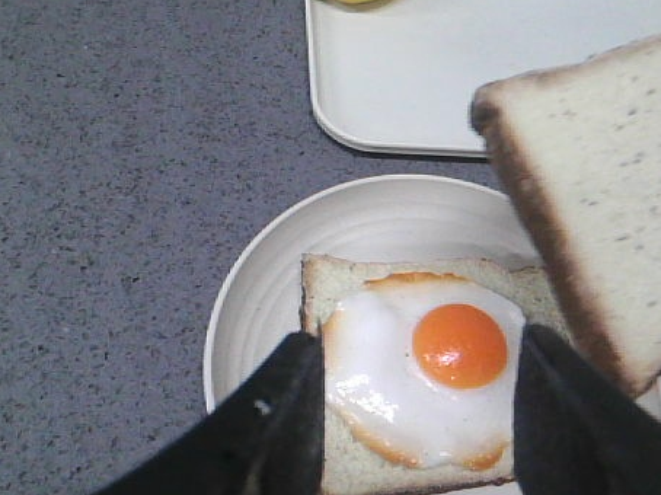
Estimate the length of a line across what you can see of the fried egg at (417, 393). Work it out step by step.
Actual size ~ 8.7 cm
Edges: (413, 466), (426, 273)
Size in pixels = sqrt((426 - 413)**2 + (466 - 273)**2) = 193 px
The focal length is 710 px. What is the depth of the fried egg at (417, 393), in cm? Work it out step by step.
Depth = focal length * actual size / size in pixels = 710 * 8.7 / 193 = 32.0 cm
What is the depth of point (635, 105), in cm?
22.6
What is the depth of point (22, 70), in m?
0.378
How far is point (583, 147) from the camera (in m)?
0.223
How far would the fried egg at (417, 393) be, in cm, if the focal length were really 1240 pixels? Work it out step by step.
Depth = focal length * actual size / size in pixels = 1240 * 8.7 / 193 = 55.9 cm
